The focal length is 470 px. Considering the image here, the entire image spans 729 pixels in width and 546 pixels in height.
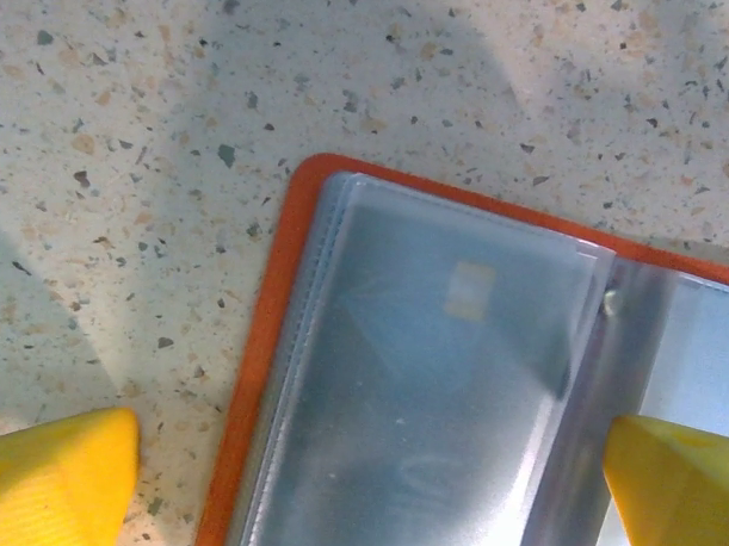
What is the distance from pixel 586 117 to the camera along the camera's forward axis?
10.2 cm

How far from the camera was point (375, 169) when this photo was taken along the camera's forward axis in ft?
0.32

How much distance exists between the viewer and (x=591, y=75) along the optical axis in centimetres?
10.1

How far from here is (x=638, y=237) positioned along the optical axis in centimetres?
10.6

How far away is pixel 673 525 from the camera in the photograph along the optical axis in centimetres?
7.4

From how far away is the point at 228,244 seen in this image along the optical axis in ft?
0.31

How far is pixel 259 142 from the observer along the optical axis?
93 millimetres

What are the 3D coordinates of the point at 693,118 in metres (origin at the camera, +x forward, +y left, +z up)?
(0.106, -0.076, 0.036)

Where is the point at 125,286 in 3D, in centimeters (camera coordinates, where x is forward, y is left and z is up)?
(9.2, 4.8, -0.3)

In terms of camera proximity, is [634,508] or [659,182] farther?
[659,182]

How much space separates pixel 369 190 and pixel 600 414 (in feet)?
0.24

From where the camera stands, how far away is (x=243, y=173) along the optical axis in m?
0.09

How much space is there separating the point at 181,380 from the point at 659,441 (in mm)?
89

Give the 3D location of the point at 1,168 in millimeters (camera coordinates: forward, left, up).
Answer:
(87, 69, 20)

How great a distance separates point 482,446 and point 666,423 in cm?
3.4

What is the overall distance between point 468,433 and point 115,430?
2.68 inches

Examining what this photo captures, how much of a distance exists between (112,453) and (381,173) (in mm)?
74

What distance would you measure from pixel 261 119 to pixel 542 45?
0.06 m

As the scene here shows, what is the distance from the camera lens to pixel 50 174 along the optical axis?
0.09 metres
